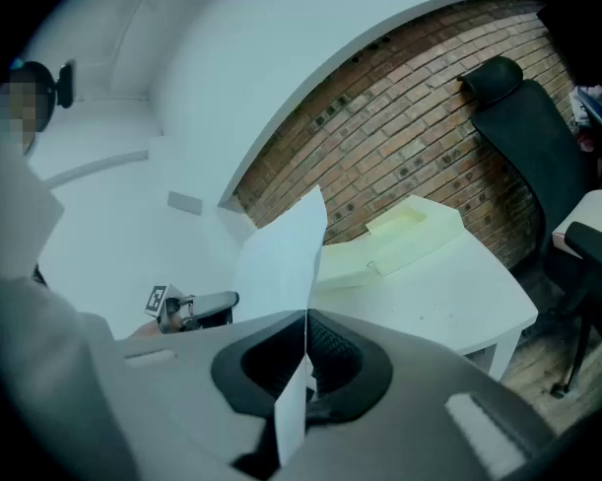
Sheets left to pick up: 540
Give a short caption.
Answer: Gripper holding a white sheet
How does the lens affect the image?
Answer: Strong fisheye distortion, dark corners
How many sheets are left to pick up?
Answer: 540 sheets
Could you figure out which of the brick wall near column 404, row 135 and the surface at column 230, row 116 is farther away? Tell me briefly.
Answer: The more distant is the surface at column 230, row 116.
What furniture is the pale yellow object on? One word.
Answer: Table
